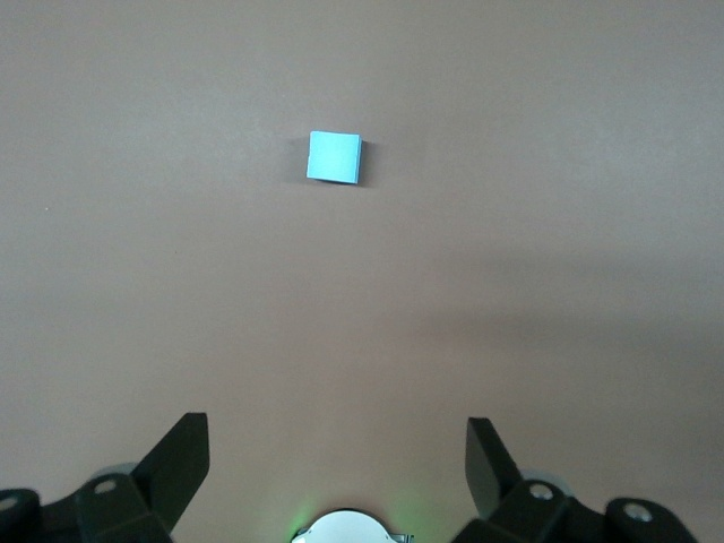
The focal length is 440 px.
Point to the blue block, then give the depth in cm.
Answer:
(335,156), 54.6 cm

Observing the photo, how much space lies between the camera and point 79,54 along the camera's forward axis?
591 mm

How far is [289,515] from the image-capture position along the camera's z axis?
0.711 meters

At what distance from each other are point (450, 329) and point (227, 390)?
0.353 metres

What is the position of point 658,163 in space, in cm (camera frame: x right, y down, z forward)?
(39.8, -15.3, 59.0)

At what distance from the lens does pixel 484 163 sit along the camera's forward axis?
0.599 metres

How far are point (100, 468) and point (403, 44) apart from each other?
79.7 cm

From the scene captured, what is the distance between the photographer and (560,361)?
2.121ft

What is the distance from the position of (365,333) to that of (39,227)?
19.86 inches

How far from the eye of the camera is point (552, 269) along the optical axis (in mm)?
622

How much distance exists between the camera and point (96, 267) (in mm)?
646

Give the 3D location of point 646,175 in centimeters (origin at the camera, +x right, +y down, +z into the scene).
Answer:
(38.4, -13.7, 59.3)

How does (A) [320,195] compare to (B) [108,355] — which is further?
(B) [108,355]

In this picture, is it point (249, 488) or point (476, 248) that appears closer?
point (476, 248)

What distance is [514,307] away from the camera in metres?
0.634

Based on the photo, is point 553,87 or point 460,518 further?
point 460,518

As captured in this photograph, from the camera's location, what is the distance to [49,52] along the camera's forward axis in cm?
59.2

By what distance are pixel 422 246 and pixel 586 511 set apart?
0.527m
